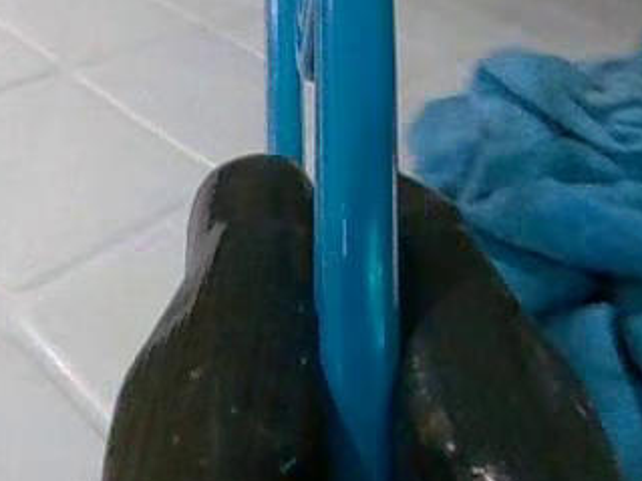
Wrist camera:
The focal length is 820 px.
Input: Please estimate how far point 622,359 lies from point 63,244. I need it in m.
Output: Around 0.181 m
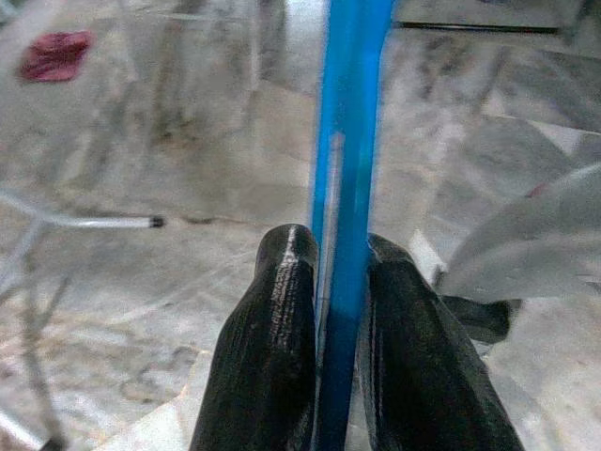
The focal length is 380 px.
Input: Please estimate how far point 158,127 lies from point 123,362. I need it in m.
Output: Around 0.626 m
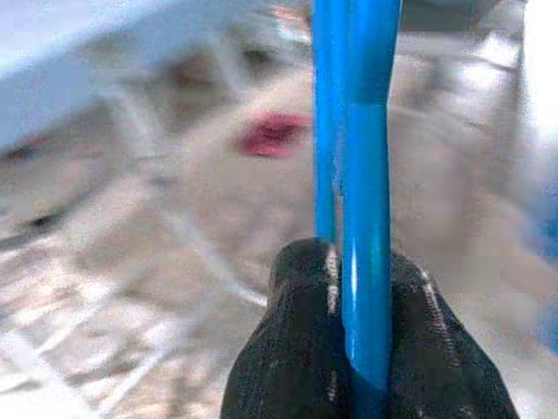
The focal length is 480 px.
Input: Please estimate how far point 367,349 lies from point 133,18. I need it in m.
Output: Around 0.338 m
